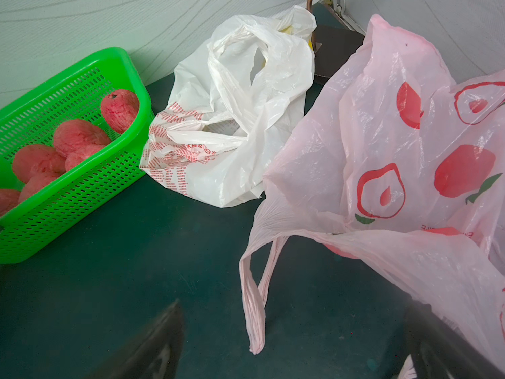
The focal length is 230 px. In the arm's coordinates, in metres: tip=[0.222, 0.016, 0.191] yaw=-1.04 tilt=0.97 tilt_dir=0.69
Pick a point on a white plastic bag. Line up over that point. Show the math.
White plastic bag: at (221, 131)
Where the gripper would land: (321, 319)
Gap right in the picture ≈ -0.123 m
Gap up in the picture ≈ 0.223 m
Picture right, in the arm's axes = (cos(yaw), sin(yaw)) = (cos(-1.04), sin(-1.04)) = (0.506, -0.862)
Picture up, in the arm's axes = (-sin(yaw), cos(yaw)) = (0.862, 0.506)
Move = gap right * picture right + gap up * picture up = -0.123 * (0.506, -0.862) + 0.223 * (0.862, 0.506) = (0.130, 0.219) m
Target = tip + move = (0.222, 0.016) + (0.130, 0.219) = (0.352, 0.235) m
Length of the move = sqrt(0.130^2 + 0.219^2) = 0.255 m
Lined up to begin with (within 0.02 m)? 0.255 >= 0.02, so no
